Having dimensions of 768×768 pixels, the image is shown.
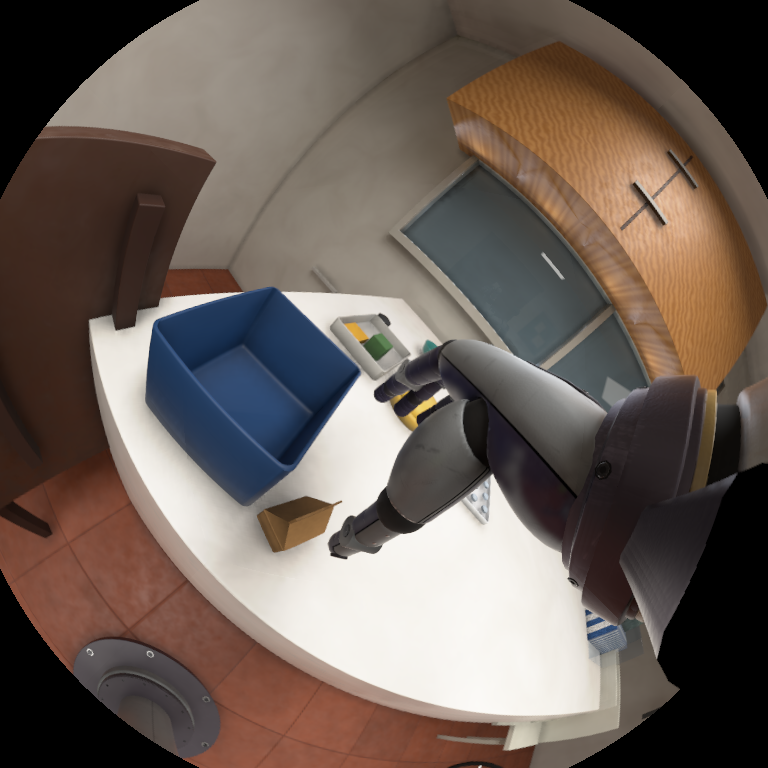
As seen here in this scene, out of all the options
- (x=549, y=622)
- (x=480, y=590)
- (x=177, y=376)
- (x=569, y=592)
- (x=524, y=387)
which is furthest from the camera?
(x=569, y=592)

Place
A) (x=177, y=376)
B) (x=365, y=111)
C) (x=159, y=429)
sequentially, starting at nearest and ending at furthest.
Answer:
1. (x=177, y=376)
2. (x=159, y=429)
3. (x=365, y=111)

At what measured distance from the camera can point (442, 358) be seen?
12.1 centimetres

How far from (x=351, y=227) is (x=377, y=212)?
188mm

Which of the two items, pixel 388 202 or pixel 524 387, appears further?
pixel 388 202

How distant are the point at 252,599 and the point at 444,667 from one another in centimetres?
28.8

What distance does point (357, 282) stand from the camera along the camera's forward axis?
145.6cm

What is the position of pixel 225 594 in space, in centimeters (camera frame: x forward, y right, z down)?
(16.5, -16.4, 21.8)

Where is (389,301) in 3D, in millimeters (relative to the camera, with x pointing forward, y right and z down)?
(1068, 24, -355)

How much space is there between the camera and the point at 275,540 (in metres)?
0.193

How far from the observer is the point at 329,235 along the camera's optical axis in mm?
1427

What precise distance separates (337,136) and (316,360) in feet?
6.286

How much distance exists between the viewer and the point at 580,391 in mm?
63

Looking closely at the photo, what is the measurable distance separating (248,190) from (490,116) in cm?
160.3

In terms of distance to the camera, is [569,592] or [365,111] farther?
[365,111]

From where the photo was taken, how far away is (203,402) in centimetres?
14.9

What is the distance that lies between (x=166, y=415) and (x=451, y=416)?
0.240m

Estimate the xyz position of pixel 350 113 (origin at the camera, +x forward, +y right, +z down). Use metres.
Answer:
(1.081, -0.238, -1.921)

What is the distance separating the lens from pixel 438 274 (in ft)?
3.985

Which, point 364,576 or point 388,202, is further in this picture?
point 388,202

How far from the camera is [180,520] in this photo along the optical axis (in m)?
0.153

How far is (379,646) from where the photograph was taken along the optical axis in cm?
18.2

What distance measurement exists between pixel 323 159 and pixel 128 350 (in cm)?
186.9
